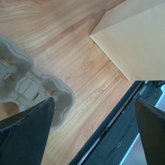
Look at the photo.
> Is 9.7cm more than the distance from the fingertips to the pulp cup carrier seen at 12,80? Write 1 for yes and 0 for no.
0
